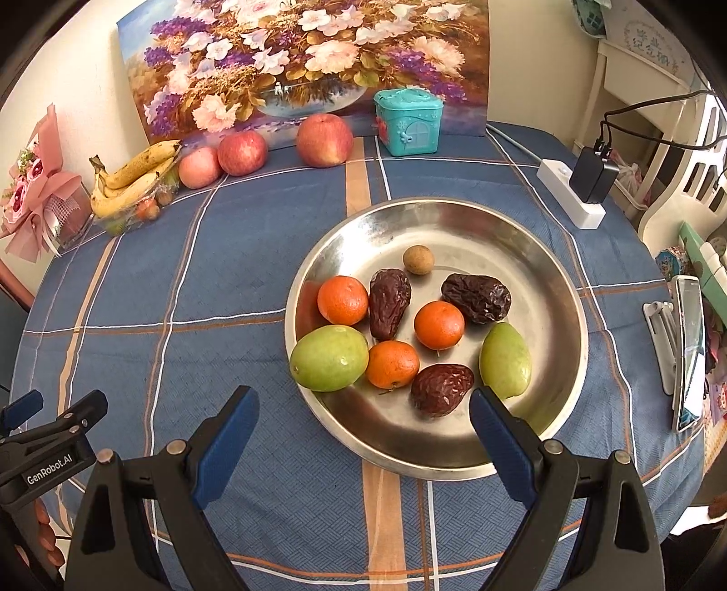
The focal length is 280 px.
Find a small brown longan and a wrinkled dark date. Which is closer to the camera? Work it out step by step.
Small brown longan: pixel (417, 257), depth ≈ 22.8 cm
Wrinkled dark date: pixel (440, 386), depth ≈ 16.6 cm
Compare the depths: 16.6 < 22.8
Closer to the camera: wrinkled dark date
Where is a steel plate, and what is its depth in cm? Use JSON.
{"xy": [473, 238], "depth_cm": 24.7}
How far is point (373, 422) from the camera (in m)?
0.177
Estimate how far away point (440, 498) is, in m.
0.153
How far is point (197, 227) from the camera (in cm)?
30.4
